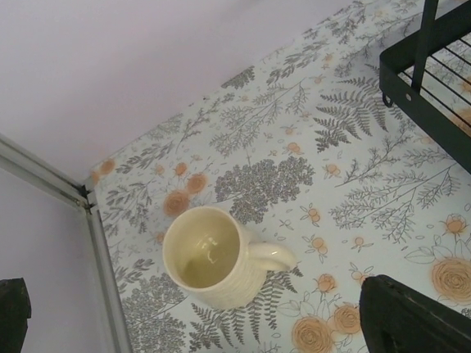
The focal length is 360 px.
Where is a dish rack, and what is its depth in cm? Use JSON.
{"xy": [455, 71], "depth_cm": 41.8}
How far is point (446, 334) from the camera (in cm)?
6.3
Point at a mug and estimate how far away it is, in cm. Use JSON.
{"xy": [218, 259], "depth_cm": 43.5}
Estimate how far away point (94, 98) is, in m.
0.512
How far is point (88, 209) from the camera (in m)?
0.615
